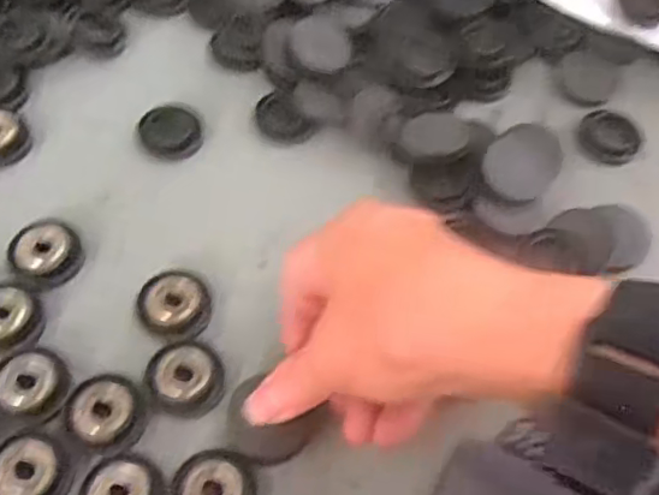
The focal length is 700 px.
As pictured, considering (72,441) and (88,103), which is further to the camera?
(88,103)

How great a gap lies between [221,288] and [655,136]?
238 millimetres

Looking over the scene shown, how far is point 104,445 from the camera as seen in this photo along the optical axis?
273 millimetres

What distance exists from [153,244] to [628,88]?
10.29 inches

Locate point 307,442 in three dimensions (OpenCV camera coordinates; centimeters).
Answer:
(-0.9, 7.9, 28.3)

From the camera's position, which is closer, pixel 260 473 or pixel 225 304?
pixel 260 473

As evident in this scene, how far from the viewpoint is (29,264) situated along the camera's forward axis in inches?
12.20

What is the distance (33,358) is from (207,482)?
0.286 ft

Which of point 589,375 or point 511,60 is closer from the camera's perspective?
point 589,375

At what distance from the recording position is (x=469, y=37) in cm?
38.3

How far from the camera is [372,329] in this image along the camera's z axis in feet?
0.705

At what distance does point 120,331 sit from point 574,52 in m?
0.277

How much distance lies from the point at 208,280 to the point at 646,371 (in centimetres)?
19.8

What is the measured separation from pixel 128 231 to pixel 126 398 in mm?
84

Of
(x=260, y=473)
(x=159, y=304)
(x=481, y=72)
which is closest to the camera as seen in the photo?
(x=260, y=473)

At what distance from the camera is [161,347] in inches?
11.58

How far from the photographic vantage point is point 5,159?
34.4 centimetres

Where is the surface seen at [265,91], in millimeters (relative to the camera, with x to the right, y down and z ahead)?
(-34, -82, 368)

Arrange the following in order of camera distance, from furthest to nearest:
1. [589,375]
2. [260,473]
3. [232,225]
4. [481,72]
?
[481,72] → [232,225] → [260,473] → [589,375]

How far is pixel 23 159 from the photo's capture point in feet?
1.137

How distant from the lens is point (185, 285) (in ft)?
0.994

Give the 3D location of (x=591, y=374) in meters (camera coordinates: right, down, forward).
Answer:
(0.065, 0.031, 0.174)

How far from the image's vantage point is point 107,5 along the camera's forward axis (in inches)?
15.41
